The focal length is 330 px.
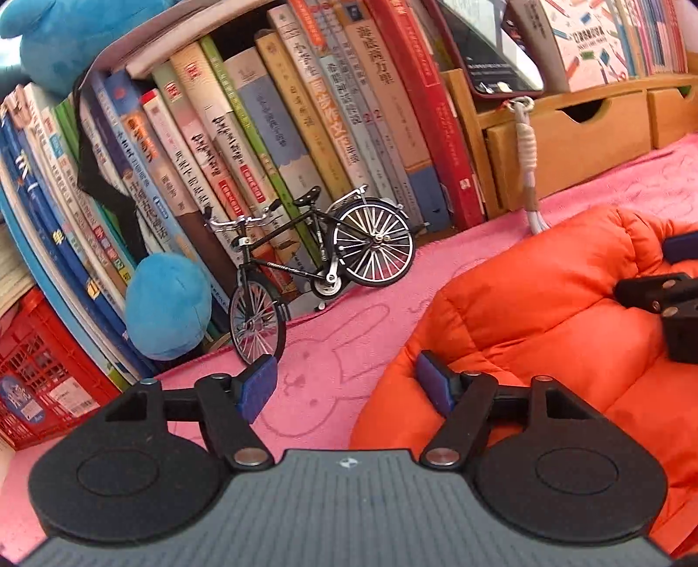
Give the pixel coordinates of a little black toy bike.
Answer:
(323, 266)

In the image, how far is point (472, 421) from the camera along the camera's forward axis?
7.2 centimetres

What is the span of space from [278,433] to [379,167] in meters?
0.20

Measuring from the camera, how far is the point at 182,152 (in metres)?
0.20

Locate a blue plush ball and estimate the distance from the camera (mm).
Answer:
(168,305), 191 mm

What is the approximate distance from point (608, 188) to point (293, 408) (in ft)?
1.01

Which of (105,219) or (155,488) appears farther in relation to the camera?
(105,219)

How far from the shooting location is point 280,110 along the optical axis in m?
0.23

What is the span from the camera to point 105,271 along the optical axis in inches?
8.08

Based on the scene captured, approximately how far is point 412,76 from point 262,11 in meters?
0.13

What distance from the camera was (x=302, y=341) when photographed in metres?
0.22

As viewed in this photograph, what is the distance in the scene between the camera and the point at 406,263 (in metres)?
0.24

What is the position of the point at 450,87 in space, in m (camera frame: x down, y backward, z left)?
(-0.138, -0.192, -0.072)

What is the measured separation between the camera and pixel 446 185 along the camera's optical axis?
0.24m

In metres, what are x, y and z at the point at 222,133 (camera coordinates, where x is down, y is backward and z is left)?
(-0.109, -0.207, 0.092)

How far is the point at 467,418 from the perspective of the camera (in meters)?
0.07

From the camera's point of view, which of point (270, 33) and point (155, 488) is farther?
point (270, 33)

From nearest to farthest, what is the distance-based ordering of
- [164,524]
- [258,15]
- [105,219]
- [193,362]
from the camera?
[164,524] < [258,15] < [105,219] < [193,362]

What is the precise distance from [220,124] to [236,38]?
7.7 cm
